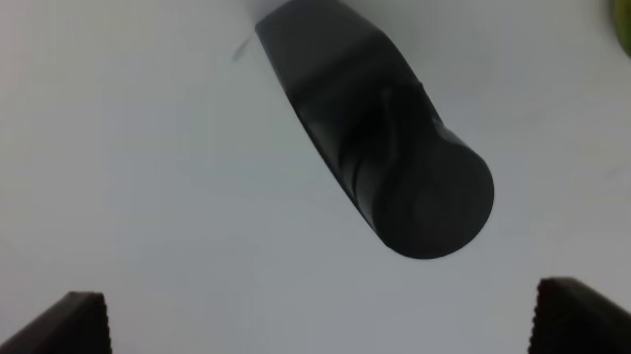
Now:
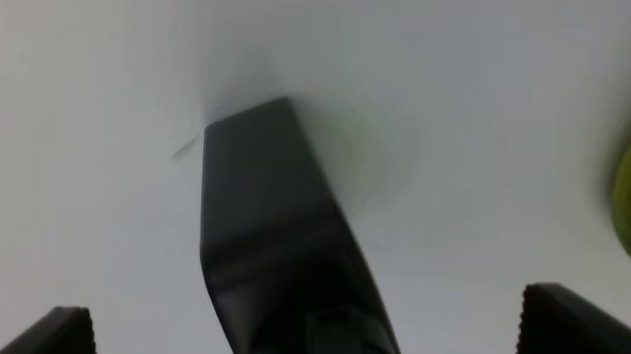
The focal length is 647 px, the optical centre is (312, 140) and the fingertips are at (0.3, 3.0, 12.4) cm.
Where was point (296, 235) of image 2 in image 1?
[359, 69]
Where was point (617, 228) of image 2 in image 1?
[621, 41]
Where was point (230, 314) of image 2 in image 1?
[320, 137]
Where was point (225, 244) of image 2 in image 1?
[304, 84]
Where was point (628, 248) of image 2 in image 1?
out of view
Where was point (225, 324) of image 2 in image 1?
[318, 146]
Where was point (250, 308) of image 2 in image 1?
[334, 129]
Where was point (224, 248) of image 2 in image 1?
[304, 88]
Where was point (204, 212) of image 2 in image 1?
[280, 74]
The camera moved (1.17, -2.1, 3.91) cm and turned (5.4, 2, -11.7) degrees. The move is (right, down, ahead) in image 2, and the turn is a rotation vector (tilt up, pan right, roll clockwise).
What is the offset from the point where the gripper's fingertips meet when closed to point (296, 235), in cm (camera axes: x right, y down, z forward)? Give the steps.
Same point in image 1: (359, 69)
Lens distortion: small
Without the rotation = (359, 69) rotated by (-5.4, -2, 11.7) degrees = (343, 139)
Parallax in y = 139 − 235 = -96 px
Pixels from centre = 139 − 140 = -1 px
Depth = (focal length × move down − pixels from centre × move ahead) ÷ parallax = (647 × (-2.1) − (-1) × 3.91) ÷ (-96) = (-1358.7 − (-3.91)) ÷ (-96) = -1354.79 ÷ (-96) = 14.1 cm
Right of the camera = (x − centre x) × depth ÷ focal length = (296 − 312) × 14.1 ÷ 647 = -0.3 cm
Down from the camera = (y − centre y) × depth ÷ focal length = (235 − 140) × 14.1 ÷ 647 = 2.1 cm
Offset = (right, down, depth) − fingertips = (-0.3, 2.1, 14.1) − (0.3, 3.0, 12.4) = (-0.6, -0.9, 1.7) cm
Between the fingers? no
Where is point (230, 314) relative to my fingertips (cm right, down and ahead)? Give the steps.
Same point in image 1: (320, 137)
Lens distortion: small
Without the rotation = (320, 137) rotated by (-5.4, -2, 11.7) degrees = (292, 197)
Parallax in y = 197 − 314 = -117 px
Pixels from centre = 197 − 140 = 57 px
Depth = (focal length × move down − pixels from centre × move ahead) ÷ parallax = (647 × (-2.1) − 57 × 3.91) ÷ (-117) = (-1358.7 − 222.87) ÷ (-117) = -1581.57 ÷ (-117) = 13.5 cm
Right of the camera = (x − centre x) × depth ÷ focal length = (230 − 312) × 13.5 ÷ 647 = -1.7 cm
Down from the camera = (y − centre y) × depth ÷ focal length = (314 − 140) × 13.5 ÷ 647 = 3.6 cm
Offset = (right, down, depth) − fingertips = (-1.7, 3.6, 13.5) − (0.3, 3.0, 12.4) = (-2.0, 0.6, 1.1) cm
Between the fingers? maybe
